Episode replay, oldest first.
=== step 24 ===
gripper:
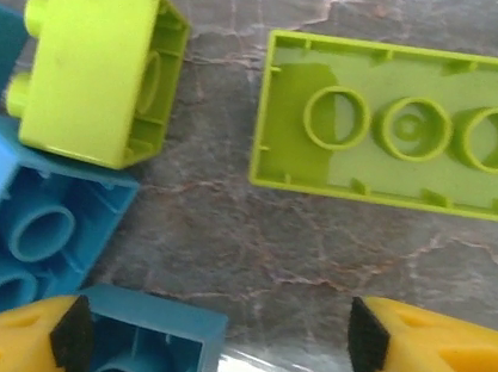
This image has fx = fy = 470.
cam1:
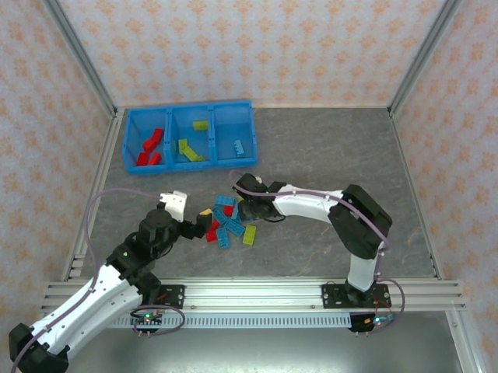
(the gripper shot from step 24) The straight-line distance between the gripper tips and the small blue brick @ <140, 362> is 2.0 cm.
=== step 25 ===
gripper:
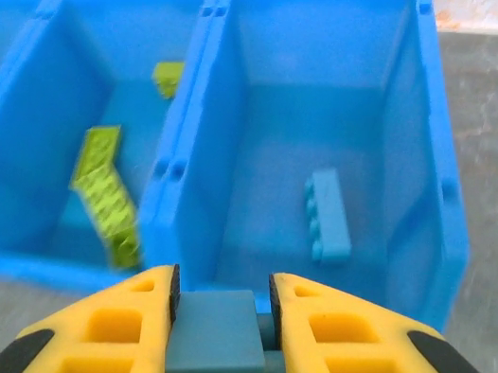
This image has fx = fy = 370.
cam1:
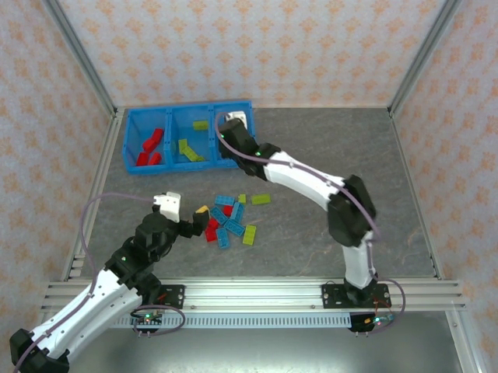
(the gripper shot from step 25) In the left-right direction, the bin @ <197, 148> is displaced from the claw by 2.0 cm left.
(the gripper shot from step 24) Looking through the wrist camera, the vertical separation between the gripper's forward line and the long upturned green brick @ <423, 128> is 3.2 cm up.
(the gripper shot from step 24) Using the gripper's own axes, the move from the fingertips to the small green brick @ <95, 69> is 2.1 cm left, 4.9 cm up and 0.8 cm forward.
